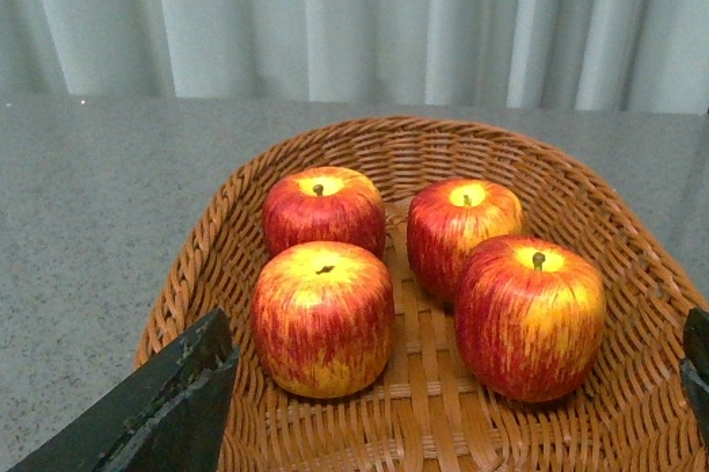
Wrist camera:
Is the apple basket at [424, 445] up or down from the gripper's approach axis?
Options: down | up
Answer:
down
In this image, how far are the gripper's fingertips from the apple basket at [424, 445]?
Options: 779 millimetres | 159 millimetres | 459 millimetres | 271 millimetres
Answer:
159 millimetres
